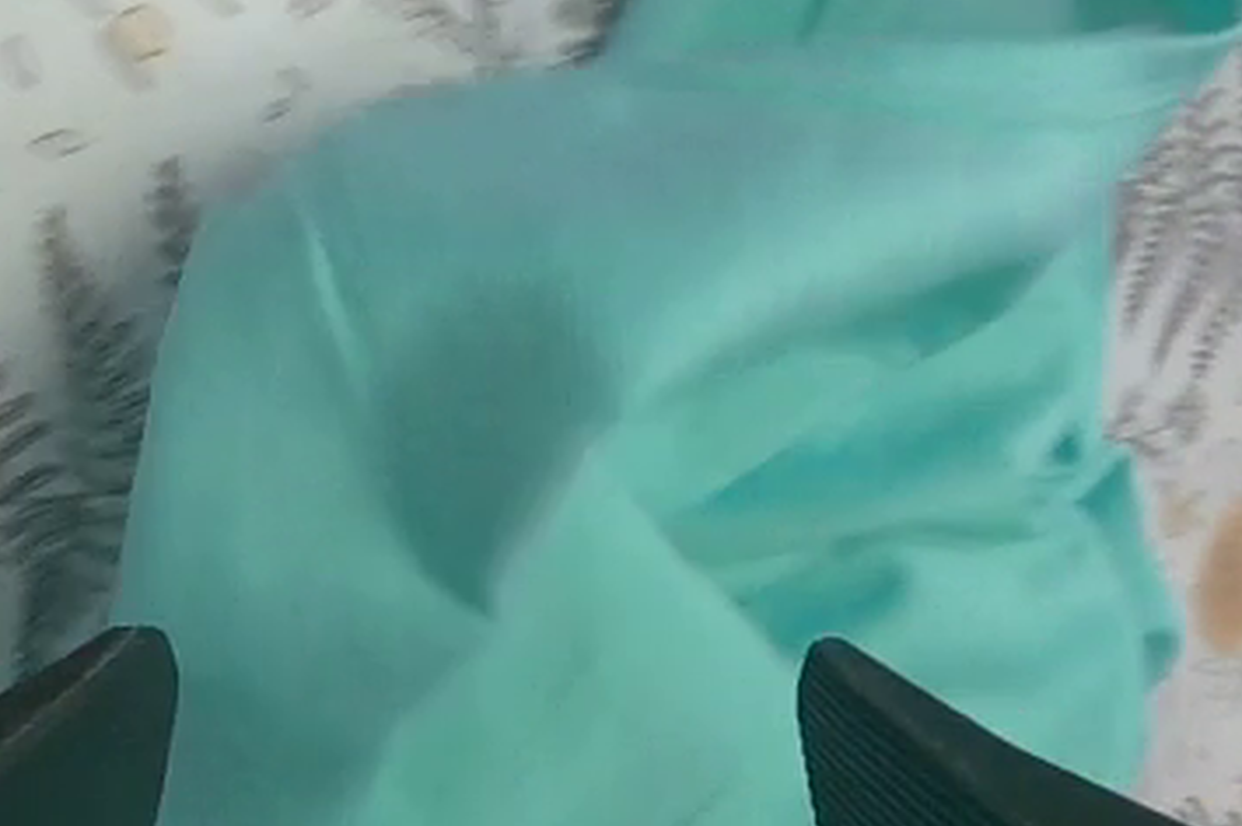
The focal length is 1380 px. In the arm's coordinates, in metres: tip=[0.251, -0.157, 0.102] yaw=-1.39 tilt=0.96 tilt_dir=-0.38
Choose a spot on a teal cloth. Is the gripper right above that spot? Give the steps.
Teal cloth: pixel (641, 369)
Spot straight below the gripper: (257, 599)
Error right in the picture ≈ 0.048 m
Error up in the picture ≈ 0.032 m
Picture right, in the arm's axes = (cos(yaw), sin(yaw)) = (cos(-1.39), sin(-1.39)) = (0.180, -0.984)
Picture up, in the arm's axes = (-sin(yaw), cos(yaw)) = (0.984, 0.180)
Move = error right · picture right + error up · picture up = 0.048 · (0.180, -0.984) + 0.032 · (0.984, 0.180) = (0.040, -0.041) m
New position = tip + move = (0.251, -0.157) + (0.040, -0.041) = (0.291, -0.198) m
Length of the move = √(0.040² + (-0.041)²) = 0.057 m
Lined up (within 0.02 m)? 0.057 ≥ 0.02, so no
